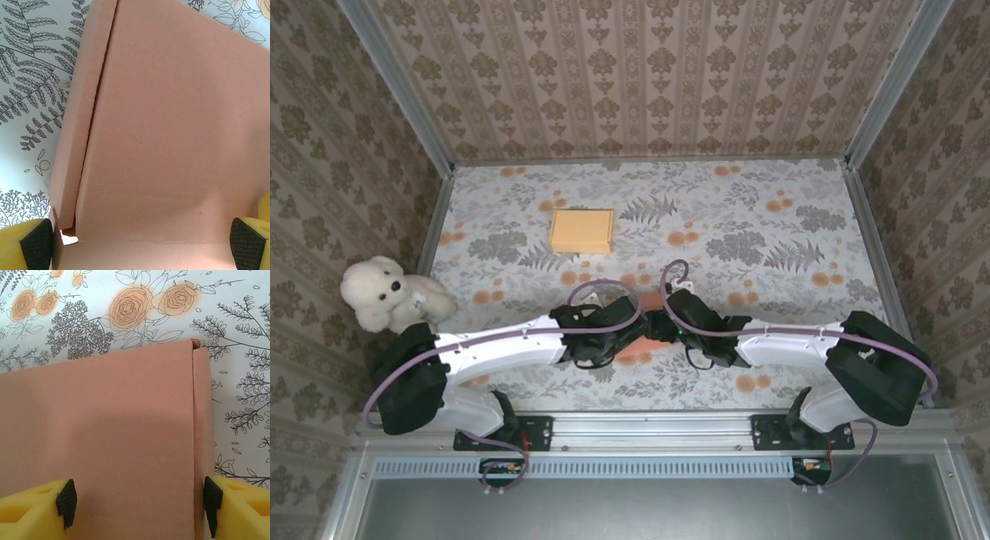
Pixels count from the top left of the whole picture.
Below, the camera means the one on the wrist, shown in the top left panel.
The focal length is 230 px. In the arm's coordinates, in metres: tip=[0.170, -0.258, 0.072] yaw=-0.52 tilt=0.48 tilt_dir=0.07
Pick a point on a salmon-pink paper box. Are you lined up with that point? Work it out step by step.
Salmon-pink paper box: pixel (195, 149)
Spot straight below the gripper: (142, 228)
Gap right in the picture ≈ 0.030 m
Gap up in the picture ≈ 0.029 m
Picture right, in the arm's axes = (cos(yaw), sin(yaw)) = (cos(-0.52), sin(-0.52)) = (0.868, -0.497)
Picture up, in the arm's axes = (-sin(yaw), cos(yaw)) = (0.497, 0.868)
Move = gap right × picture right + gap up × picture up = 0.030 × (0.868, -0.497) + 0.029 × (0.497, 0.868) = (0.040, 0.010) m
Target = tip + move = (0.170, -0.258) + (0.040, 0.010) = (0.210, -0.248) m
Distance to move = √(0.040² + 0.010²) = 0.041 m
Lined up (within 0.02 m)? 0.041 ≥ 0.02, so no
